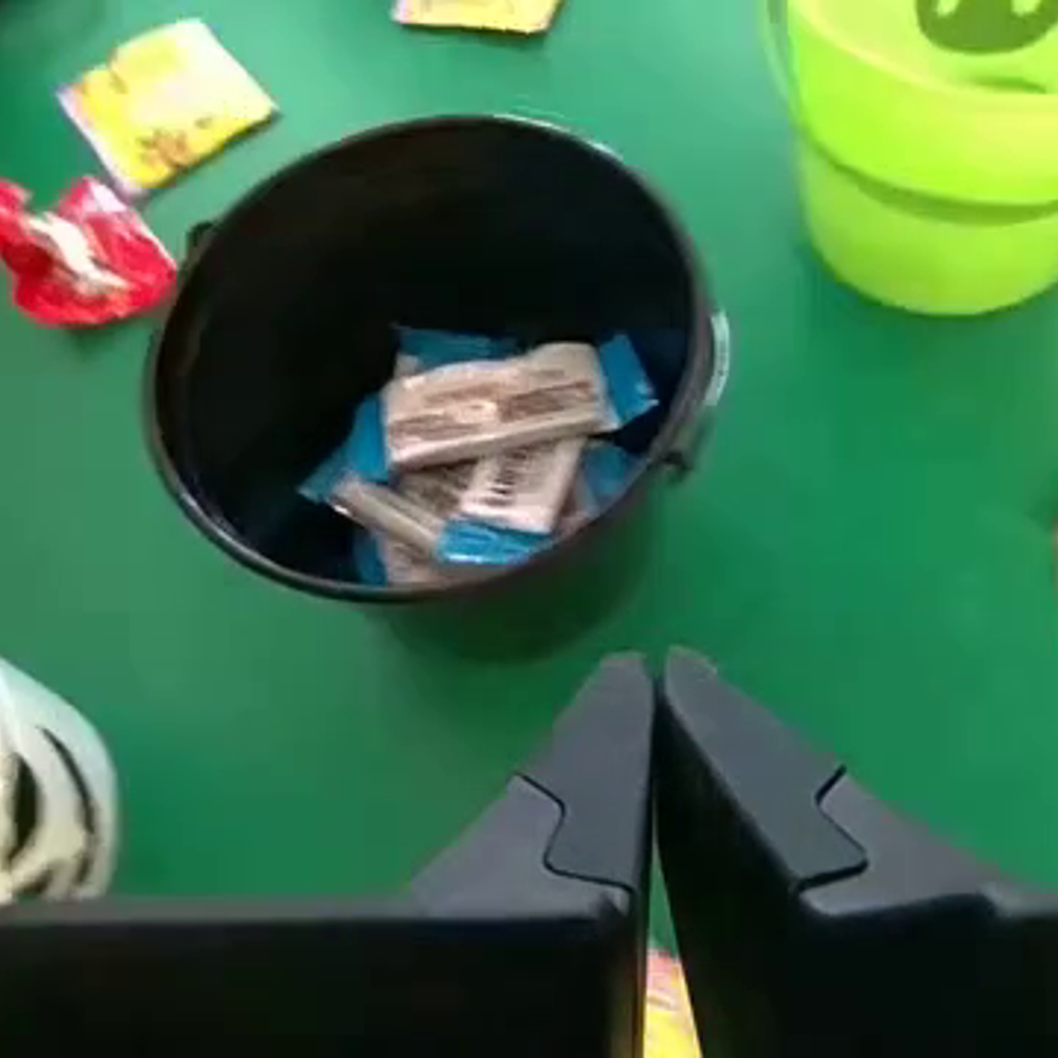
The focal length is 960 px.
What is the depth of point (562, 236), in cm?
29.2
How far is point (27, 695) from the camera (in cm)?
28.8
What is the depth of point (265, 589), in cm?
34.8
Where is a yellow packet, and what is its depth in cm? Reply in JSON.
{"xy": [163, 104], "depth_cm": 44.8}
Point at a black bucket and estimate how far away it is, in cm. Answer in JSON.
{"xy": [456, 221], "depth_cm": 29.9}
